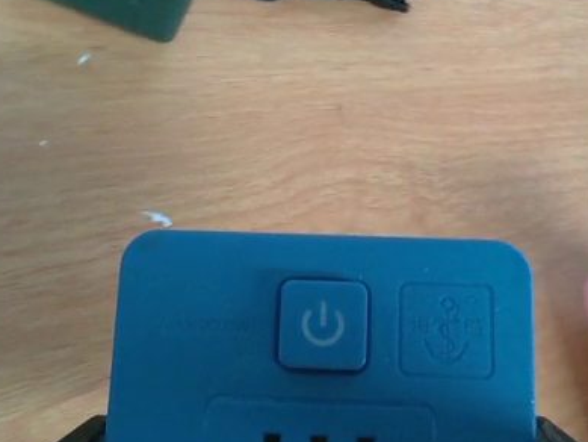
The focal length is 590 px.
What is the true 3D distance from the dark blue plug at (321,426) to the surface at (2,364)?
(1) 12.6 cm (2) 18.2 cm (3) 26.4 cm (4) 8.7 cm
1
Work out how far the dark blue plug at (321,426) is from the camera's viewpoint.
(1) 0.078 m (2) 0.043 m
1
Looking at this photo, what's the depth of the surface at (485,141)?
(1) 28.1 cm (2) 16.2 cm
1
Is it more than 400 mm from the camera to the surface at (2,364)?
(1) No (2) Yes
1
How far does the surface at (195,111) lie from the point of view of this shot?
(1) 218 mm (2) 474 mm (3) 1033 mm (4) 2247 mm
1
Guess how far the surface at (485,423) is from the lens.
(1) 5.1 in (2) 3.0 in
2
